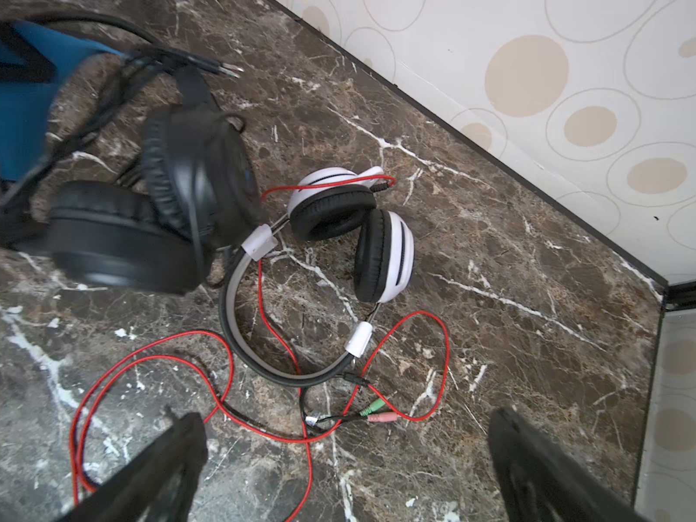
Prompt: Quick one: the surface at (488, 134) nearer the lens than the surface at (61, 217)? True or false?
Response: false

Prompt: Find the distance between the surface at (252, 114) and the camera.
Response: Its depth is about 0.416 m.

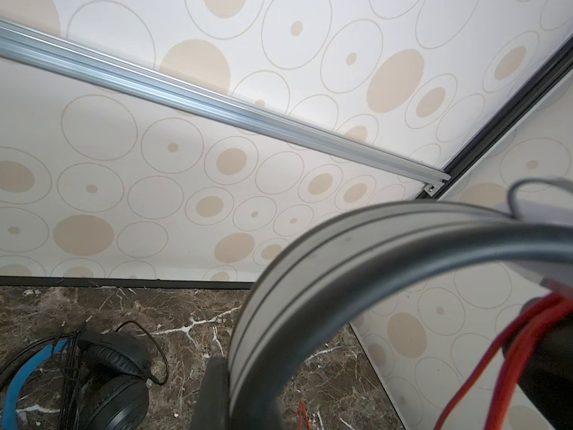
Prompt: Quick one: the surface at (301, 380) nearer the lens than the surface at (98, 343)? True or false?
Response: false

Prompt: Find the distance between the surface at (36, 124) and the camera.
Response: Its depth is about 0.342 m.

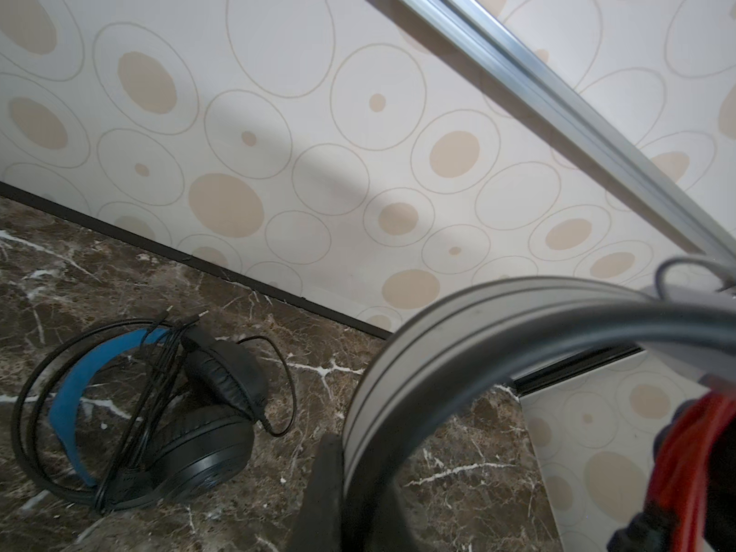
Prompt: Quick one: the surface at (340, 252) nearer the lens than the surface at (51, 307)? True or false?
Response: false

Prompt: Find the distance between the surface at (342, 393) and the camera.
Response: Its depth is about 0.486 m.

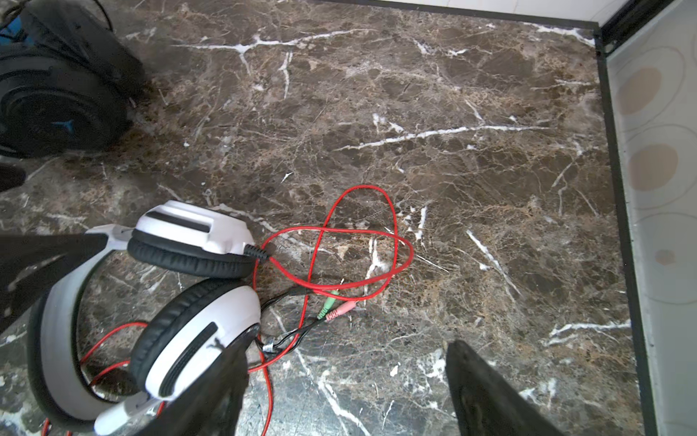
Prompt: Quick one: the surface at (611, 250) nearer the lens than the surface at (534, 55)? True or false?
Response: true

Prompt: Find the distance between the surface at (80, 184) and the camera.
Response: Its depth is about 0.301 m.

